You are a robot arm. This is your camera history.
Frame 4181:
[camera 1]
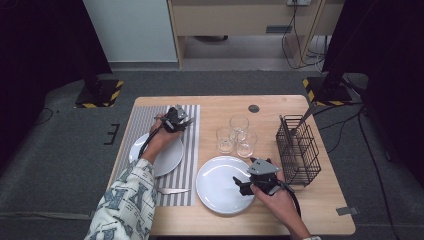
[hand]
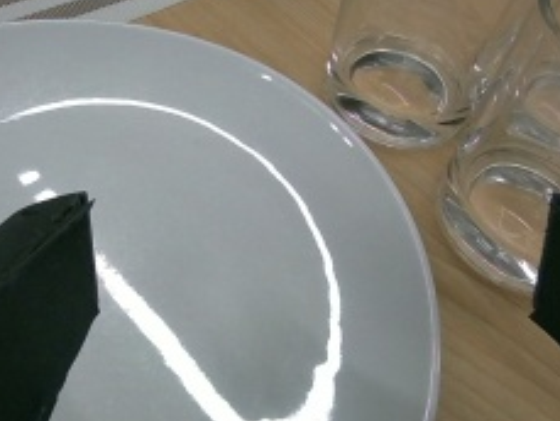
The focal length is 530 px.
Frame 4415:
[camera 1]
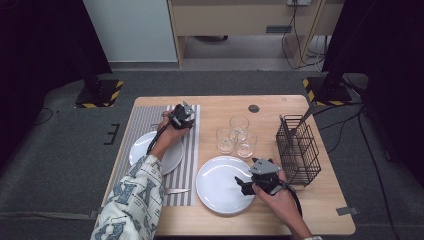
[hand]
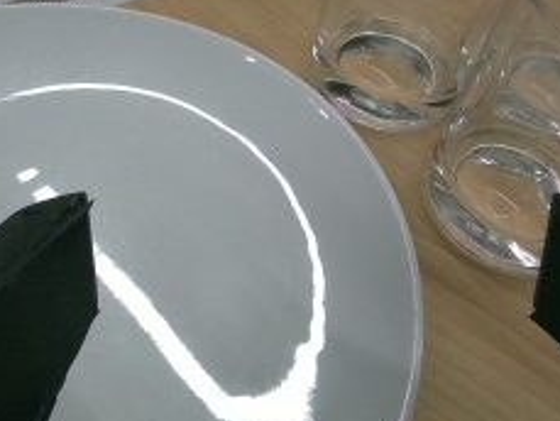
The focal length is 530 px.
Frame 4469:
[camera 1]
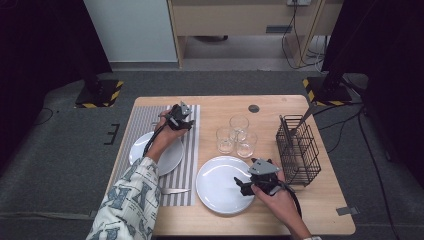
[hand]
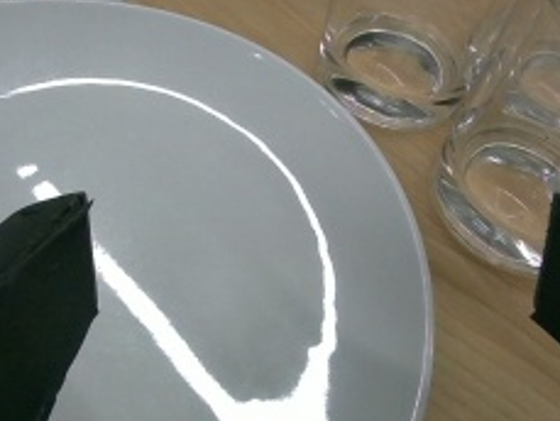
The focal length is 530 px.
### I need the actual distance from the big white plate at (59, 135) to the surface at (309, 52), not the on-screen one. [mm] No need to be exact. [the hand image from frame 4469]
Close to 115 mm.

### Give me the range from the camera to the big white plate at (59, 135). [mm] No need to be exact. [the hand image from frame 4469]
That's 178 mm.

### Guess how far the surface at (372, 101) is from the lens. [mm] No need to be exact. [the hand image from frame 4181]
Around 206 mm.

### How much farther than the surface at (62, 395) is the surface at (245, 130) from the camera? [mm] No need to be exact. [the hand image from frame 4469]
The surface at (245, 130) sits 50 mm further back.

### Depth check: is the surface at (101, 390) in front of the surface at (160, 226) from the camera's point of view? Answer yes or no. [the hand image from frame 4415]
Yes.

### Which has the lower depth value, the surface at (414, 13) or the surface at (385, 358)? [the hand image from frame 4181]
Should be the surface at (385, 358).

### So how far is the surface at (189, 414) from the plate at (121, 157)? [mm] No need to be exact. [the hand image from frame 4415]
It comes to 87 mm.

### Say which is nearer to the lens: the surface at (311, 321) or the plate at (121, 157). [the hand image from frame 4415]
The surface at (311, 321) is the nearer one.

